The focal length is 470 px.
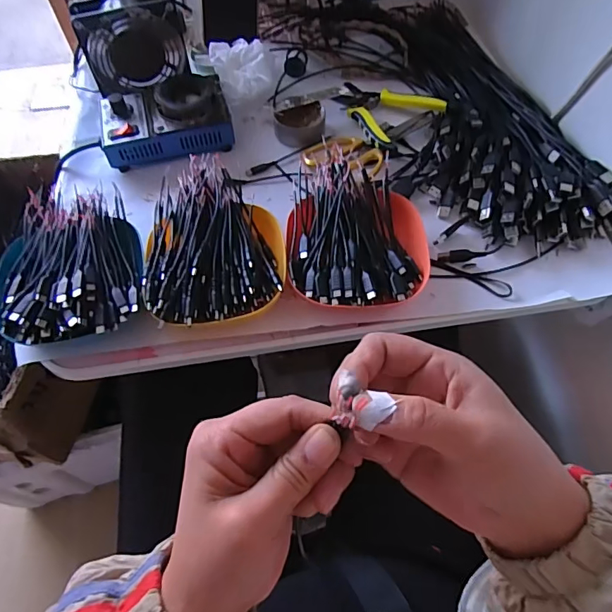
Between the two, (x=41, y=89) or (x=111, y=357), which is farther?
(x=41, y=89)

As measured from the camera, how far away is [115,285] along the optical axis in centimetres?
43.6

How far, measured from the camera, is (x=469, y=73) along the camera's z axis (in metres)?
0.61

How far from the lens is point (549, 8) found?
1.758 ft

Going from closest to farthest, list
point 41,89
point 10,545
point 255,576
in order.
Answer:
point 255,576, point 10,545, point 41,89

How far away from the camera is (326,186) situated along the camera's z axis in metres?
0.48

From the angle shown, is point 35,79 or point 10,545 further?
point 35,79

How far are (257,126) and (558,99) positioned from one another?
362mm

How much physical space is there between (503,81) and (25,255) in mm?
589

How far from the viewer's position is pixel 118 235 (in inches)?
18.63

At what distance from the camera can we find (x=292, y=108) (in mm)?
581

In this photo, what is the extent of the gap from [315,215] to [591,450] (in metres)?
0.47

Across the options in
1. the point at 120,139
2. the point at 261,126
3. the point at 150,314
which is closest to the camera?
the point at 150,314

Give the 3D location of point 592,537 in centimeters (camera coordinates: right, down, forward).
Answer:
(13.7, 11.0, 22.5)

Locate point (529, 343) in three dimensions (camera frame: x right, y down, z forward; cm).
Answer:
(32.9, 5.4, 69.4)

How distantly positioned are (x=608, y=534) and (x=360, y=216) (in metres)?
0.33

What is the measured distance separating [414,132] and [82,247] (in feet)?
1.33

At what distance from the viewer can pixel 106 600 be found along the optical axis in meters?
0.23

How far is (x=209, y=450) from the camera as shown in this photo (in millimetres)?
221

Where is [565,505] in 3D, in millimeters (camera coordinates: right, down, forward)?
(126, 97, 228)

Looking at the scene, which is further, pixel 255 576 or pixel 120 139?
pixel 120 139

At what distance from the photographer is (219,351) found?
44.0 centimetres

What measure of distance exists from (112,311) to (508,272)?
1.262 ft
